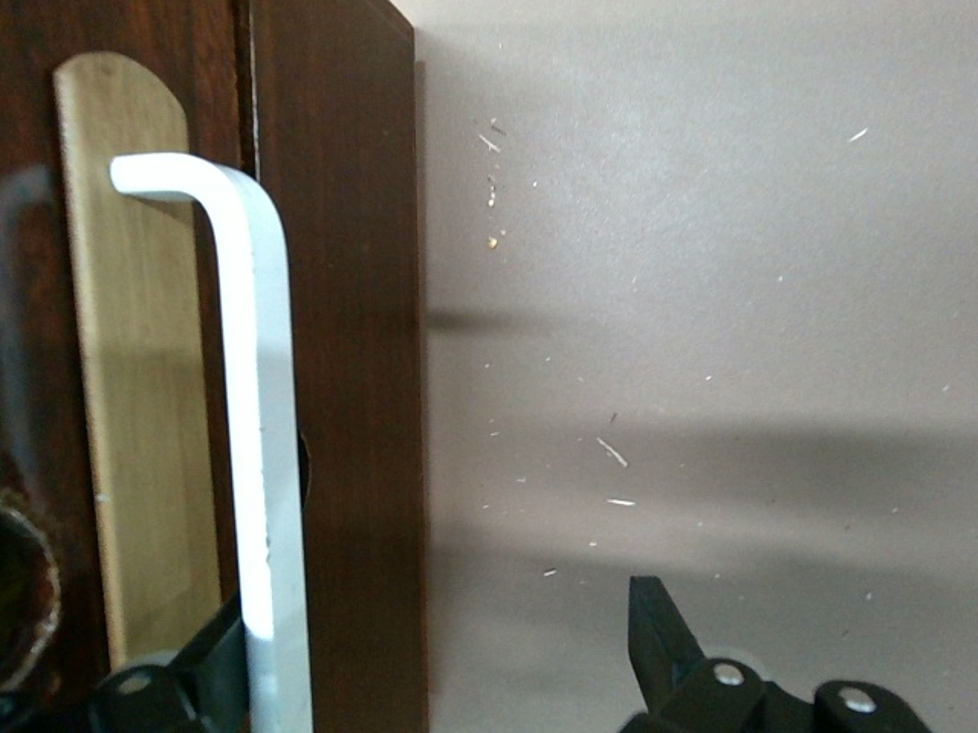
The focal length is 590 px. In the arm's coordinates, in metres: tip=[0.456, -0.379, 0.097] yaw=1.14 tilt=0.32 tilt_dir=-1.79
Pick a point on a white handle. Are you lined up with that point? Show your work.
White handle: pixel (252, 266)
Spot straight below the gripper: (544, 474)
Offset right in the picture: about -0.023 m
Offset up in the picture: about 0.091 m
Picture right, in the arm's axes = (cos(yaw), sin(yaw)) = (cos(1.14), sin(1.14)) = (0.418, 0.909)
Picture up, in the arm's axes = (-sin(yaw), cos(yaw)) = (-0.909, 0.418)
Move = offset right * picture right + offset up * picture up = -0.023 * (0.418, 0.909) + 0.091 * (-0.909, 0.418) = (-0.092, 0.017) m
New position = tip + move = (0.456, -0.379) + (-0.092, 0.017) = (0.364, -0.362) m
Length of the move = sqrt((-0.092)^2 + 0.017^2) = 0.094 m
Lined up (within 0.02 m)? 0.094 >= 0.02, so no
